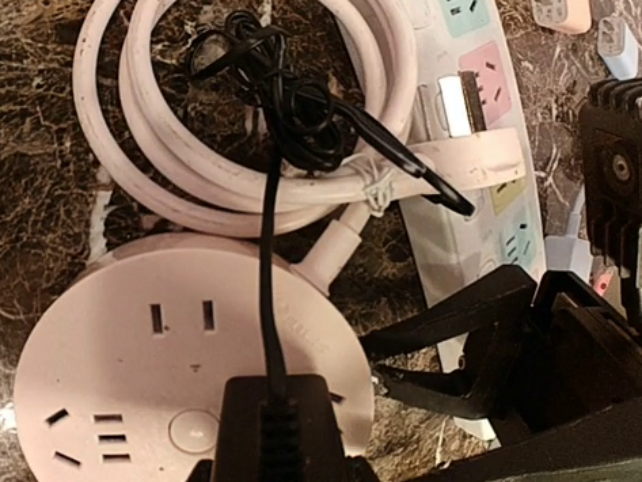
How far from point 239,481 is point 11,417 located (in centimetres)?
10.4

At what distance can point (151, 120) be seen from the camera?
116 mm

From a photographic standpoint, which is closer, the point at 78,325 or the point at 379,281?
the point at 78,325

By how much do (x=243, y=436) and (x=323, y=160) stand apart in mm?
71

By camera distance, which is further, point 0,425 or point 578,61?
point 578,61

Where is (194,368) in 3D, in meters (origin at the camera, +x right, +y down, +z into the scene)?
(-0.031, 0.032, 0.109)

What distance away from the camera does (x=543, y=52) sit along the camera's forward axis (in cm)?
27.7

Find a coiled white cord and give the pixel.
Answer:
[139, 78]

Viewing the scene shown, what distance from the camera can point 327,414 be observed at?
9.6cm

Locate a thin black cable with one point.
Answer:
(268, 231)

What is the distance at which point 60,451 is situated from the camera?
103 millimetres

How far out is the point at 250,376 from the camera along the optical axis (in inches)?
4.42

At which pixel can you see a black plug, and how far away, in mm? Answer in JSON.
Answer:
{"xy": [281, 427], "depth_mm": 91}

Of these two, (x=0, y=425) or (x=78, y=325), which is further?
(x=0, y=425)

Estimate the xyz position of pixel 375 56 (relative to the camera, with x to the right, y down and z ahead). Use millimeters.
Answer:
(19, -61, 145)

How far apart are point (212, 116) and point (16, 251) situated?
0.257 ft

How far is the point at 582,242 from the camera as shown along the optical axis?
0.294 m

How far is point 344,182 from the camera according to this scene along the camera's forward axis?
0.125 meters

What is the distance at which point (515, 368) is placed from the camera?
0.173m

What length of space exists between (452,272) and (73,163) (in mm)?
157
